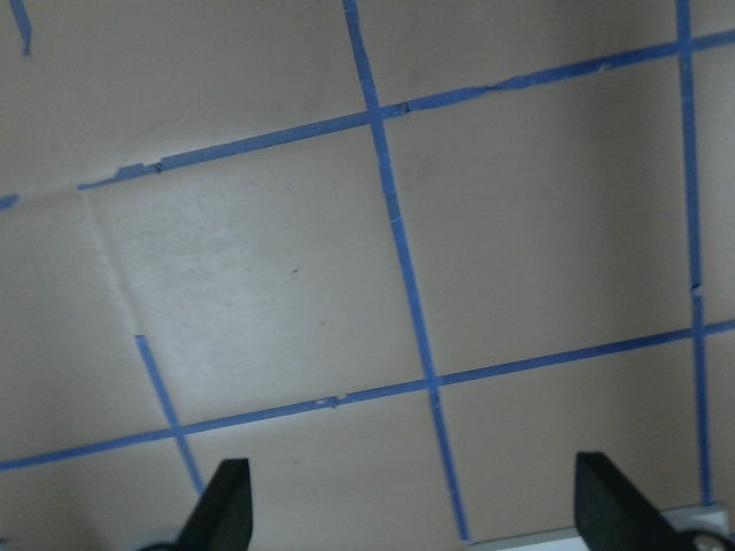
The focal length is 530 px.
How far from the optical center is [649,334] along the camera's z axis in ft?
1.541

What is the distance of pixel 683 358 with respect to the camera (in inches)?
18.73

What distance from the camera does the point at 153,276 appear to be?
0.462 metres

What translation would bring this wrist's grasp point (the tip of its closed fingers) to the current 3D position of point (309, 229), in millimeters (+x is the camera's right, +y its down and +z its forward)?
(-62, -97, 286)

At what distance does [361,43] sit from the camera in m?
0.402

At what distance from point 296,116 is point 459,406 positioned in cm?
29.4

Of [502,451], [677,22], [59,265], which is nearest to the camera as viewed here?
[677,22]

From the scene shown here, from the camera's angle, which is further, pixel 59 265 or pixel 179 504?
pixel 179 504

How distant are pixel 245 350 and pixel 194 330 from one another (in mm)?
48

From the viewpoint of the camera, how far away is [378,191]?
0.436 meters

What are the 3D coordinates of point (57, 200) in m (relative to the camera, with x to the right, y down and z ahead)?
(-0.259, -0.063, 0.443)

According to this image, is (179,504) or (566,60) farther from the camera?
(179,504)

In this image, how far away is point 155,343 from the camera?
481mm

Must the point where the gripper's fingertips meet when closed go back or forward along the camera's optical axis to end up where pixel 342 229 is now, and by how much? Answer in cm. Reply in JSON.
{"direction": "forward", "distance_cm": 28.6}

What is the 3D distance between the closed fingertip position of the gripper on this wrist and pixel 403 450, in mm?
368

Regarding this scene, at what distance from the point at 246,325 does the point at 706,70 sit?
423 millimetres

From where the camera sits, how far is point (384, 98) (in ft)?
1.357

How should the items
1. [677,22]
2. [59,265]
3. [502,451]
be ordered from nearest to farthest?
[677,22]
[59,265]
[502,451]

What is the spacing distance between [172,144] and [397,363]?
26.6 cm

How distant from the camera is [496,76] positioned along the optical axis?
1.336 ft

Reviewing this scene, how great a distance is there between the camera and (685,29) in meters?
0.395

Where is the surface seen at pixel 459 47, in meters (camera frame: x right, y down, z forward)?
(0.068, -0.171, 0.401)

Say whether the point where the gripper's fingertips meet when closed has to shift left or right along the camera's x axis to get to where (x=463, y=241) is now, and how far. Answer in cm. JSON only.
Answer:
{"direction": "right", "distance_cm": 6.7}

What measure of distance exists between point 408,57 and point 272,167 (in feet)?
0.443

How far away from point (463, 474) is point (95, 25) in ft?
1.634

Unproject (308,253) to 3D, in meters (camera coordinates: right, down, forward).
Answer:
(-0.052, -0.019, 0.453)
